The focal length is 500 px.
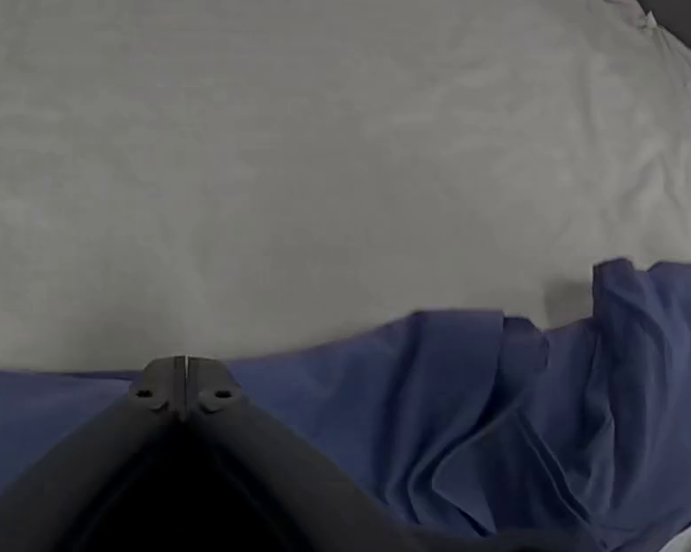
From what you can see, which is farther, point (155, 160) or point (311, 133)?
point (311, 133)

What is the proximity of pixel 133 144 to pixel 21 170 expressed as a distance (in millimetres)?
69

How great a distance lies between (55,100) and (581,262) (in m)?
0.37

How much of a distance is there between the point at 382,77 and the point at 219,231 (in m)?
0.23

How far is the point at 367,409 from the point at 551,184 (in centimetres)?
26.6

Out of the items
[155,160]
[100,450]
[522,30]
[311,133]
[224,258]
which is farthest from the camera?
[522,30]

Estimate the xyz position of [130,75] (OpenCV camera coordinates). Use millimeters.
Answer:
(-147, -139, 305)

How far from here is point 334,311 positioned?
250 millimetres

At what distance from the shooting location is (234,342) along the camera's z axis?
0.725 ft

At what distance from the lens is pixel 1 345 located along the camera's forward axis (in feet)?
0.57

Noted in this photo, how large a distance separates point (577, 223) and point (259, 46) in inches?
11.47

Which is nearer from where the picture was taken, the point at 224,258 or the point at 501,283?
the point at 224,258

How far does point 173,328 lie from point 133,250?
0.05m

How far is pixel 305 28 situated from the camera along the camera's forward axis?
419 millimetres

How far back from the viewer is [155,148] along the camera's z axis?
272mm

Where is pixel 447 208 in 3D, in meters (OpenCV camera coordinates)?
(0.067, -0.041, 0.327)

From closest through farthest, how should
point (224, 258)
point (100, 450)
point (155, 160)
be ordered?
point (100, 450), point (224, 258), point (155, 160)

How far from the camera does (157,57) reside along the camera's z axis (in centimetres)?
32.6

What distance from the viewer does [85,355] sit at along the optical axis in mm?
190

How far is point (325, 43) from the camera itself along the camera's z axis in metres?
0.41

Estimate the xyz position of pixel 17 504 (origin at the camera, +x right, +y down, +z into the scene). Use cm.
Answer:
(-4.3, 3.6, 5.8)

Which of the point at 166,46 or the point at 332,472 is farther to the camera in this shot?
the point at 166,46

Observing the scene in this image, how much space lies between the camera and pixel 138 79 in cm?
30.5
